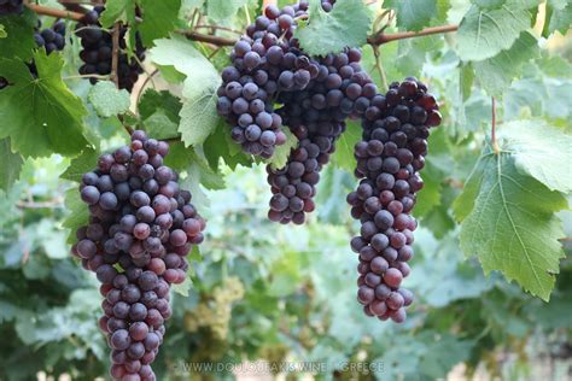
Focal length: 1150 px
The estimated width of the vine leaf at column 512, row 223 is 146 millimetres.
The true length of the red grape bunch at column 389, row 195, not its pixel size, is 211 millimetres.
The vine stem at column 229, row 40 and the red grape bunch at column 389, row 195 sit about 235 millimetres from each other.
